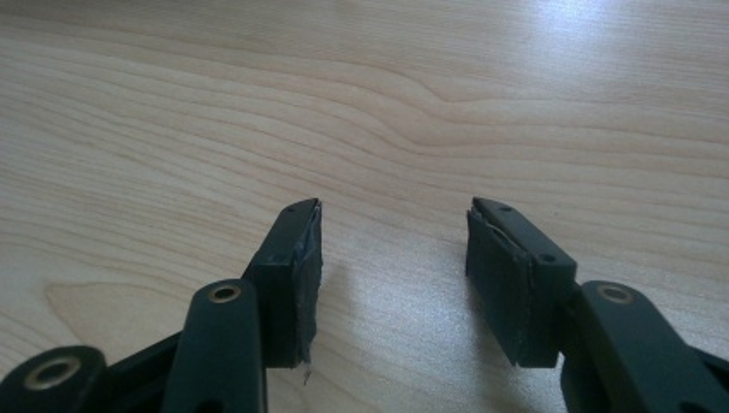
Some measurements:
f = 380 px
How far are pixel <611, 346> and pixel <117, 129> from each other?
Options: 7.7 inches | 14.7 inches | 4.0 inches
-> 7.7 inches
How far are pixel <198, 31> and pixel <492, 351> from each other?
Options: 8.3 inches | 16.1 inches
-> 8.3 inches
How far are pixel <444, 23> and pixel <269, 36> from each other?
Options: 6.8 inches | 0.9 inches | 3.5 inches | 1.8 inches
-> 3.5 inches
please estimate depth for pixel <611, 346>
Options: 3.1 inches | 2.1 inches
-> 2.1 inches
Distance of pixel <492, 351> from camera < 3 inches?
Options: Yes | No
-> No
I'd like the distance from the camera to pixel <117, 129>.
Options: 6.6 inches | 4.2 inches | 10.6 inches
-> 6.6 inches
